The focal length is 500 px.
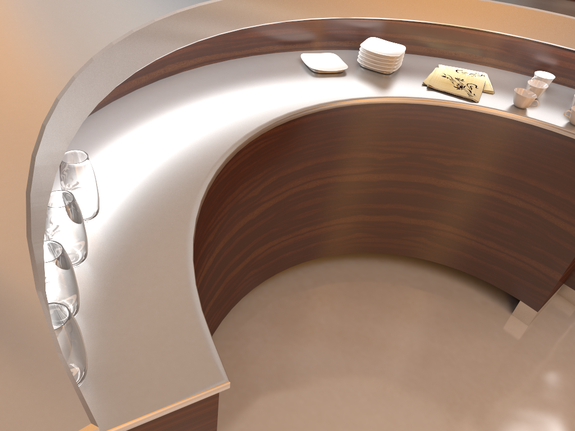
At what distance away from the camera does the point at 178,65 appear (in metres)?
1.58

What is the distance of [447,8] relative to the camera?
1703 millimetres

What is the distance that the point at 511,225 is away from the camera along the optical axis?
1906 mm

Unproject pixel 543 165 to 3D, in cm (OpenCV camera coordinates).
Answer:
(89, -17, 173)

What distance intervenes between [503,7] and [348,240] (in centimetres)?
102

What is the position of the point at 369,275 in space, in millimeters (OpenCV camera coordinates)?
(355, 259, 2161)

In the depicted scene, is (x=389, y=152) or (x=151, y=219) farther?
(x=389, y=152)

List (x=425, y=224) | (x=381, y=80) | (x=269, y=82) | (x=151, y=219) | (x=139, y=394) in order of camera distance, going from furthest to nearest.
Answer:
(x=425, y=224), (x=381, y=80), (x=269, y=82), (x=151, y=219), (x=139, y=394)

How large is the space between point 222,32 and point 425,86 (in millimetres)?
760

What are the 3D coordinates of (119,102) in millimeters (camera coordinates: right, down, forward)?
(-475, -318, 1406)

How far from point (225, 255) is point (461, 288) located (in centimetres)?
115

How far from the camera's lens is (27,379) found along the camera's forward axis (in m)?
0.44

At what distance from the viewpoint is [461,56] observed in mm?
1982

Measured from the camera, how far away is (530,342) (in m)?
1.98

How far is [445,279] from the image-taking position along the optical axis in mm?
2197

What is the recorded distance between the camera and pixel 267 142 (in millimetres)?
1480

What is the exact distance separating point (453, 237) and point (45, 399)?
184cm

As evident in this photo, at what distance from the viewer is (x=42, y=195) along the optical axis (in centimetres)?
73

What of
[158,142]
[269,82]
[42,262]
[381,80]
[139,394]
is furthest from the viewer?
[381,80]

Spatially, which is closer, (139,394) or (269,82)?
(139,394)

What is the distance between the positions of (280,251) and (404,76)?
79 centimetres

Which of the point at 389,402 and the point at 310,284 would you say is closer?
the point at 389,402

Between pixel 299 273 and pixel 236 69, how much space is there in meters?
0.89
